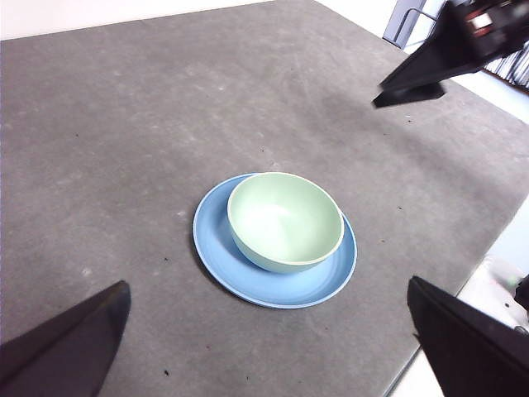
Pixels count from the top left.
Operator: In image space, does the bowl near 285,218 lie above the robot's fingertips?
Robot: Yes.
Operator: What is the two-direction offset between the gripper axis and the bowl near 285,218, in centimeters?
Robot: You'd move 1.8 centimeters to the right and 12.4 centimeters down.
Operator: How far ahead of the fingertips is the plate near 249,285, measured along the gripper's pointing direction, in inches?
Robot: The plate near 249,285: 9.8 inches.
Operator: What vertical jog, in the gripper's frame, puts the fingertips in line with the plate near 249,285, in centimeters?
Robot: Go 16.3 centimeters down.
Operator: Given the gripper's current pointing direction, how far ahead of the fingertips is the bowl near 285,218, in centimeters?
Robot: 34.4 centimeters.
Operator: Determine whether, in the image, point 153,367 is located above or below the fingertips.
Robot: In the image, point 153,367 is below the fingertips.
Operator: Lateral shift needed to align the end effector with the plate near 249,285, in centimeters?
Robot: About 2.5 centimeters to the left.
